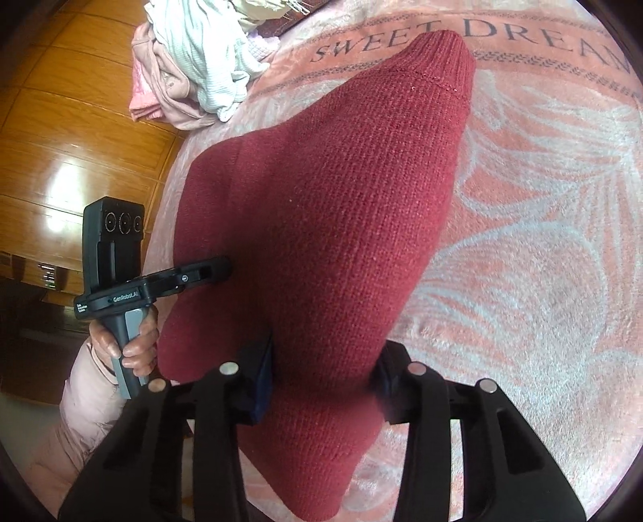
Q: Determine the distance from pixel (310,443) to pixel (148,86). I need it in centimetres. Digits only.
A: 76.3
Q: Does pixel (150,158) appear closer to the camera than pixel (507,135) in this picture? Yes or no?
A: No
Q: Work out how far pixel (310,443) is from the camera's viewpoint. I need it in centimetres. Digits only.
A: 8.3
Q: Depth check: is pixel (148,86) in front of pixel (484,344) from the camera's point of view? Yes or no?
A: No
